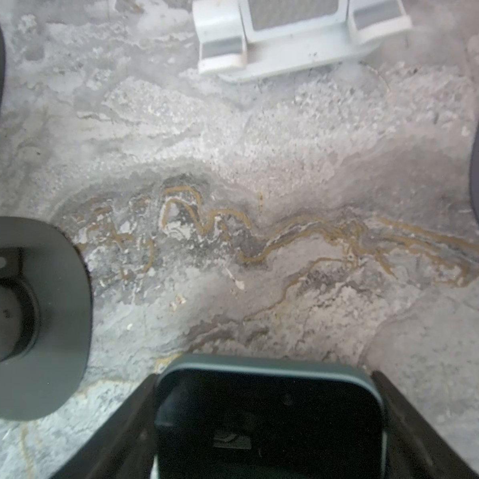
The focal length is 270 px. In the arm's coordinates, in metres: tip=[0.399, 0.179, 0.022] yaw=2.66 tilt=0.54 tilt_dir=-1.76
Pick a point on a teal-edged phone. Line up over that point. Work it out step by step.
Teal-edged phone: at (269, 418)
Going straight down, the gripper lands at: (260, 387)
Offset right in the picture ≈ 0.005 m
Offset up in the picture ≈ -0.002 m
Picture right, in the arm's axes = (cos(yaw), sin(yaw)) = (cos(2.66), sin(2.66)) = (-0.886, 0.463)
Picture up, in the arm's axes = (-sin(yaw), cos(yaw)) = (-0.463, -0.886)
Move = offset right × picture right + offset up × picture up = 0.005 × (-0.886, 0.463) + (-0.002) × (-0.463, -0.886) = (-0.004, 0.004) m
Goal = tip + move = (0.399, 0.179) + (-0.004, 0.004) = (0.395, 0.183) m
Length of the move = √((-0.004)² + 0.004²) = 0.006 m
Lined up to begin with (within 0.02 m)? 0.006 < 0.02, so yes
